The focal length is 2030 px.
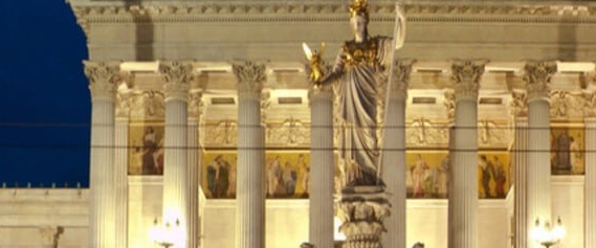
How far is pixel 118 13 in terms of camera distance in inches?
2532

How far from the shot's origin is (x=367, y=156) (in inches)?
1459

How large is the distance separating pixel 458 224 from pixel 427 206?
9.30 m

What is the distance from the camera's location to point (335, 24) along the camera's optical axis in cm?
6382

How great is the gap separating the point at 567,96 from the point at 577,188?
3180mm

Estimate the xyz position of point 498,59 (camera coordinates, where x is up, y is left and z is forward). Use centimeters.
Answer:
(205, -633, 6395)

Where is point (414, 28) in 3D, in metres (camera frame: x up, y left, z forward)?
(3.02, -3.69, 64.19)

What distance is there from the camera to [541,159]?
210ft

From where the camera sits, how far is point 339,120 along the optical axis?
37872 millimetres

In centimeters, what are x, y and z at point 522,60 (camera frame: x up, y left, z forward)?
(202, -708, 6387)

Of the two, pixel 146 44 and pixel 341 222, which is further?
pixel 146 44

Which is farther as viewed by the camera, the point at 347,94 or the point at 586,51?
the point at 586,51

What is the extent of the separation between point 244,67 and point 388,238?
7071 millimetres

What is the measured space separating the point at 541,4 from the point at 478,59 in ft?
8.60

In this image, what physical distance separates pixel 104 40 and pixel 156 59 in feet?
6.00

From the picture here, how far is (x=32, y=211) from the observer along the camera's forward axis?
240 feet

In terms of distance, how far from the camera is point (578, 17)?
63.9m

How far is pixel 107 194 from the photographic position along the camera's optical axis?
64.2 m

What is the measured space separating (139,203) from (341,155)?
32.8 metres

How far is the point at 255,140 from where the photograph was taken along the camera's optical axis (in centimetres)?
6395

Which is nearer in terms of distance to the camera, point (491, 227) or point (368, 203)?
point (368, 203)
